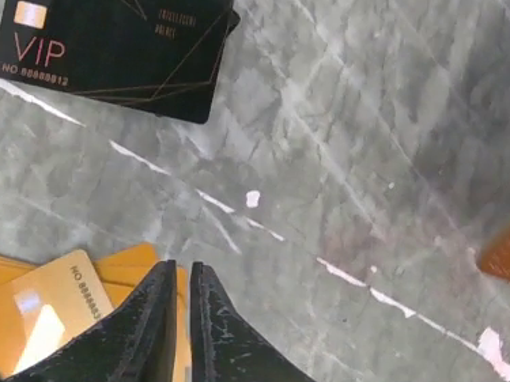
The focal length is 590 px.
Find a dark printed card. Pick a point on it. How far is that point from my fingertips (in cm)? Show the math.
Where the fingertips would meet: pixel (183, 276), depth: about 14.9 cm
Dark printed card: pixel (110, 37), depth: about 22.8 cm
Ahead = object depth - fingertip depth = 22.8 - 14.9 = 7.9 cm
Right of the fingertips: about -3.2 cm
Down from the fingertips: about -8.4 cm
Total distance = sqrt(ahead^2 + right^2 + down^2) = sqrt(7.9^2 + (-3.2)^2 + (-8.4)^2) = 12.0 cm
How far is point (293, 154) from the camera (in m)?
0.244
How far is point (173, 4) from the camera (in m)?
0.231
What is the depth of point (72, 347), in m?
0.091
